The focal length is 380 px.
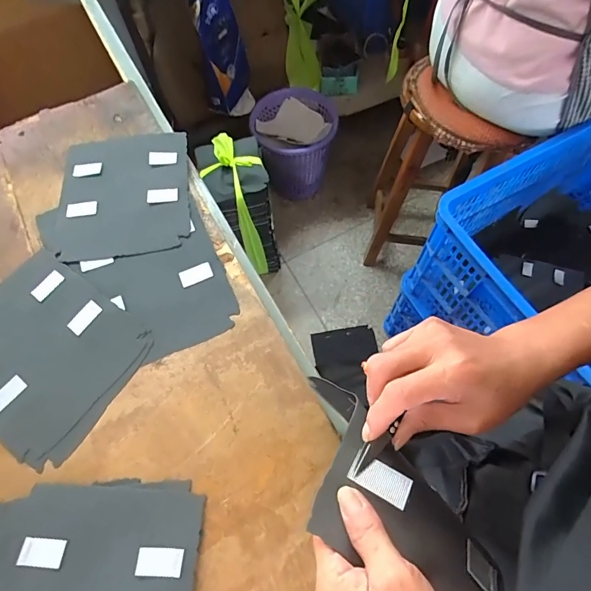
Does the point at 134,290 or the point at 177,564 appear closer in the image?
the point at 177,564

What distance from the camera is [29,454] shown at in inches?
14.68

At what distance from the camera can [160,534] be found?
33.4 centimetres

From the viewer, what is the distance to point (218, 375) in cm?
39.8

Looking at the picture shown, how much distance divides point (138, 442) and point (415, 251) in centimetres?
112.5

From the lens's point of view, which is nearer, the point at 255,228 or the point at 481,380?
the point at 481,380

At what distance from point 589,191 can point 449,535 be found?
107.1cm

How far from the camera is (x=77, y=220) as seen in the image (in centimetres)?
48.8

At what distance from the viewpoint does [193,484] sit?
1.171 ft

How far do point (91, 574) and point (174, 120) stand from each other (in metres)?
1.627

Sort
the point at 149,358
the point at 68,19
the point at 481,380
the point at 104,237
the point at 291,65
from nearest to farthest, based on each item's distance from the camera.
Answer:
the point at 481,380, the point at 149,358, the point at 104,237, the point at 68,19, the point at 291,65

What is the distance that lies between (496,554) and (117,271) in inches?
18.01

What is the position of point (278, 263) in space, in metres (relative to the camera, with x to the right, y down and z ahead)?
(-0.058, -0.111, 1.315)

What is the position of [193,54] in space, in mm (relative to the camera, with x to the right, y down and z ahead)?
(-381, -899, 1429)

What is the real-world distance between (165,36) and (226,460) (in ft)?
5.054

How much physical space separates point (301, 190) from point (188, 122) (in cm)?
59.4

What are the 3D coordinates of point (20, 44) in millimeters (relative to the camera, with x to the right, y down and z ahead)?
(-651, -593, 905)

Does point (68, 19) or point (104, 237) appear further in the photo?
point (68, 19)

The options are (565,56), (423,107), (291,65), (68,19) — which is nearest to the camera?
(565,56)

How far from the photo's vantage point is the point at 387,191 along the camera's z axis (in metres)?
1.398

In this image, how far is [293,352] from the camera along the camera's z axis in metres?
0.412

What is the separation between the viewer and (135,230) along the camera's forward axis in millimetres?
476

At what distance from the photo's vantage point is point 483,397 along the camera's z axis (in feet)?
0.750
